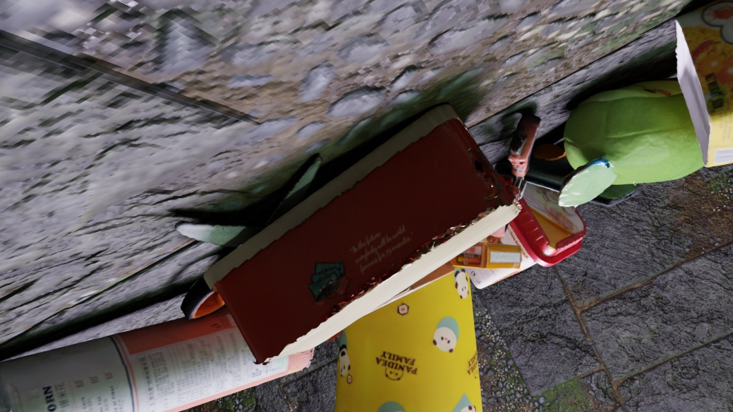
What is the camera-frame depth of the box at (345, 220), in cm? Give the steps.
Edge pixels: (234, 320), (485, 156)
Real size across the view ≈ 17.4 cm
Apparent size = √((485 - 234)² + (320 - 156)²) = 300 px
Focal length ≈ 630 px
Distance = focal length · real size / apparent size = 630 · 17.4 / 300 = 36.5 cm
